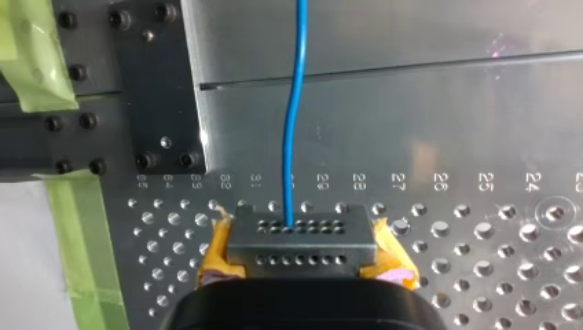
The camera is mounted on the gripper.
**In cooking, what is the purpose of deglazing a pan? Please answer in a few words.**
To loosen browned bits for sauce

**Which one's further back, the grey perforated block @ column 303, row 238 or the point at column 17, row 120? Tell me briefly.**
It would be the point at column 17, row 120.

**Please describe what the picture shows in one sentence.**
A gripper with yellow-orange covered fingers holds a grey block with rows of holes, with a blue cable extending from it, above a numbered metal plate full of holes.

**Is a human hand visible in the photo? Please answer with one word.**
No

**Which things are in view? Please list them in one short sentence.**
In view are a blue cable, a grey block with holes, yellow-orange gripper fingers, a perforated metal plate, dark bolted plates and green tape.

